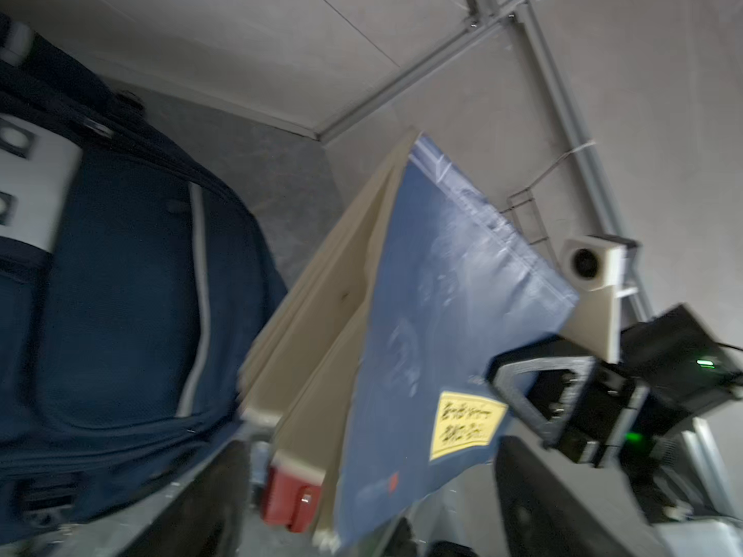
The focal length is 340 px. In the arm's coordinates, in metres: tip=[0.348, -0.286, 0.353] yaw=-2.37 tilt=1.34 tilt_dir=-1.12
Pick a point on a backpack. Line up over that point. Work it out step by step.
Backpack: at (85, 290)
Going straight down, the gripper lands at: (12, 534)
Offset right in the picture ≈ -0.046 m, ignoring height (the point only appears right of the landing spot because of the viewpoint)
Offset up in the picture ≈ 0.139 m
Picture right, in the arm's axes = (cos(yaw), sin(yaw)) = (cos(-2.37), sin(-2.37)) = (-0.717, -0.697)
Picture up, in the arm's axes = (-sin(yaw), cos(yaw)) = (0.697, -0.717)
Move = offset right * picture right + offset up * picture up = -0.046 * (-0.717, -0.697) + 0.139 * (0.697, -0.717) = (0.130, -0.068) m
New position = tip + move = (0.348, -0.286) + (0.130, -0.068) = (0.478, -0.354) m
Length of the move = sqrt(0.130^2 + (-0.068)^2) = 0.147 m
Lined up to begin with (within 0.02 m)? 0.147 >= 0.02, so no
